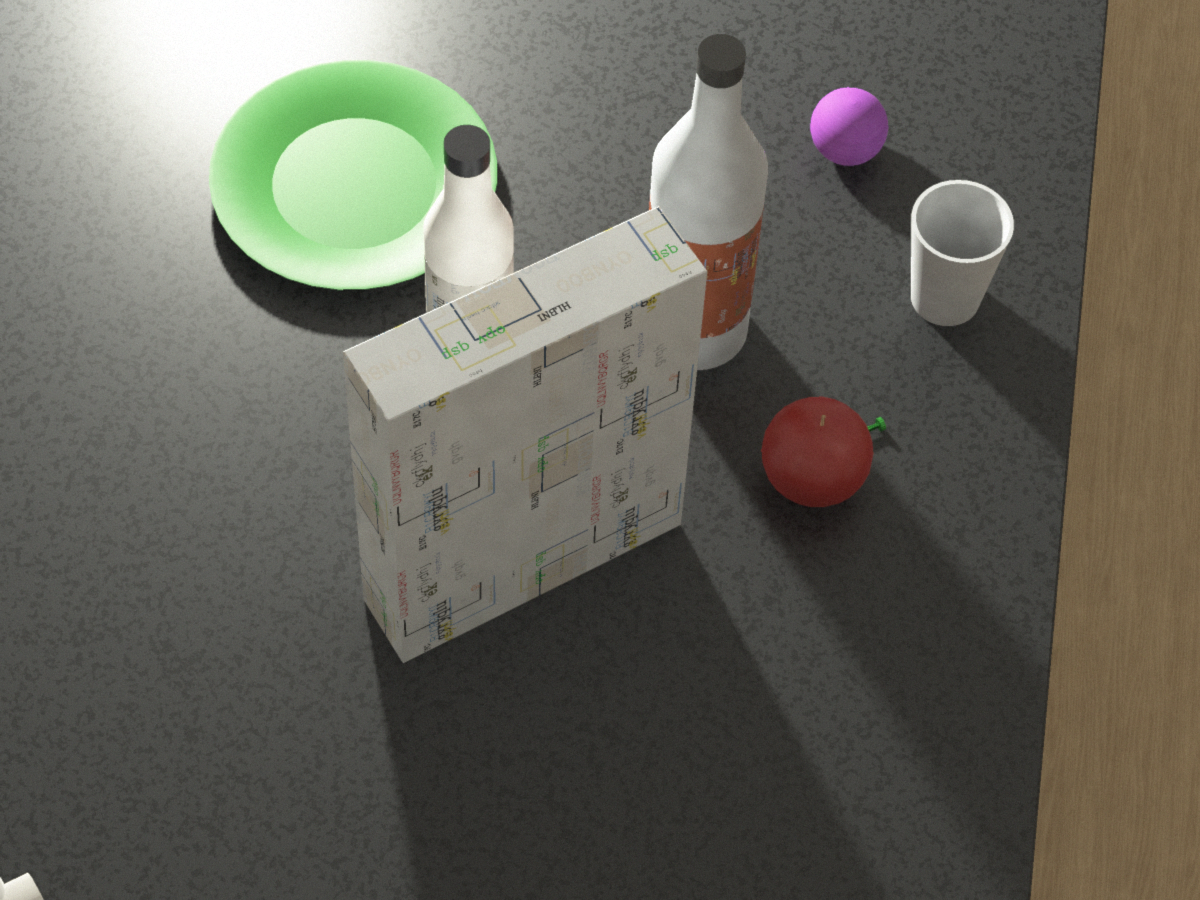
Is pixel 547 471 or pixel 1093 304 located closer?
pixel 547 471

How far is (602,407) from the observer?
1.77m

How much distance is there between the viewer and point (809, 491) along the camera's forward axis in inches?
75.87

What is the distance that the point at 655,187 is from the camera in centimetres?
188.9

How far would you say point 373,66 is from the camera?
2141mm

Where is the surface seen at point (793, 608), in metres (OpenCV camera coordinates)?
(0.130, 0.106, 1.928)

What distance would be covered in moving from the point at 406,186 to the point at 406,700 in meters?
0.42

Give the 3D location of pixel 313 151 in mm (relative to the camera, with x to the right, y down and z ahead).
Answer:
(-210, -219, 2114)

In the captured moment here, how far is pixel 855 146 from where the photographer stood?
208.7cm

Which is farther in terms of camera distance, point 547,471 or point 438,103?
point 438,103

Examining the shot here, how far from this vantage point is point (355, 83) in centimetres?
213.7

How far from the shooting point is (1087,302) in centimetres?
300.6

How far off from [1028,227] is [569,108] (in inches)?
13.81

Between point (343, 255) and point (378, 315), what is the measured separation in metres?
0.05

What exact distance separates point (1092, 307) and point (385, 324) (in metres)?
1.17

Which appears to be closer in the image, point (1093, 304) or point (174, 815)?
point (174, 815)

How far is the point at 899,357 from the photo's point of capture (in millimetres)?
2037

